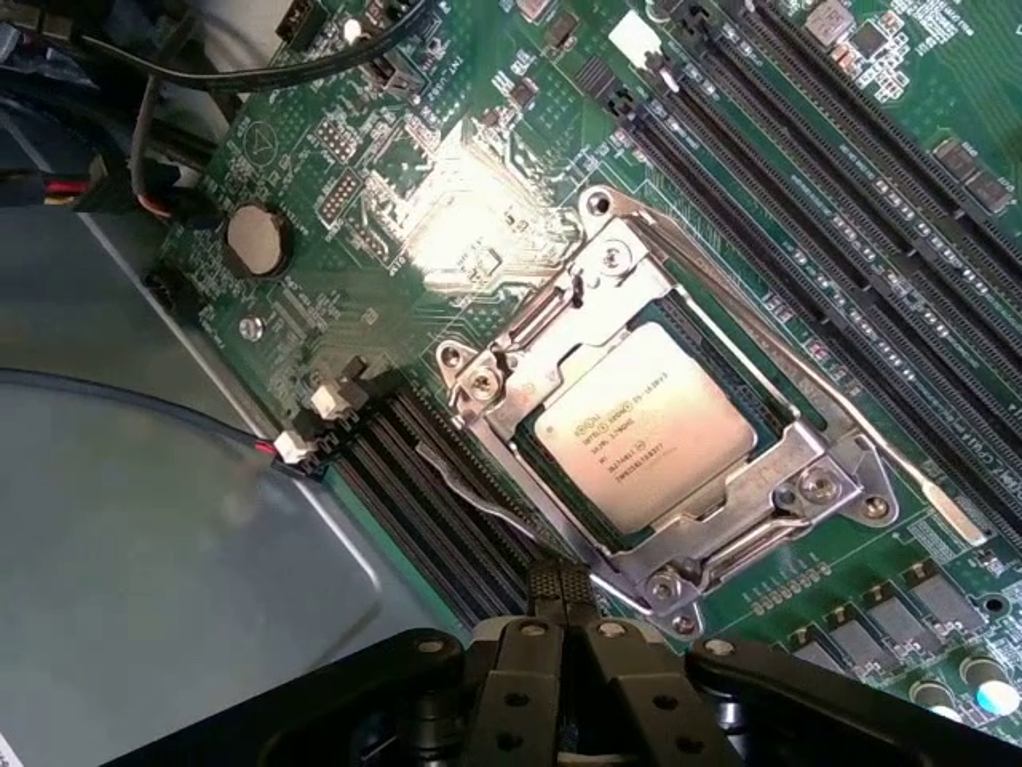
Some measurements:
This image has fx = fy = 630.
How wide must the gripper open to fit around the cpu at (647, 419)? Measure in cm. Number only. 4.1
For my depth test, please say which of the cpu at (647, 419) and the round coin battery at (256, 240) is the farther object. round coin battery
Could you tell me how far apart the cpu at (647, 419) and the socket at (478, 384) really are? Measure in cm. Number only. 4.4
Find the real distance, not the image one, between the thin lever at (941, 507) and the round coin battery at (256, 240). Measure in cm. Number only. 18.6
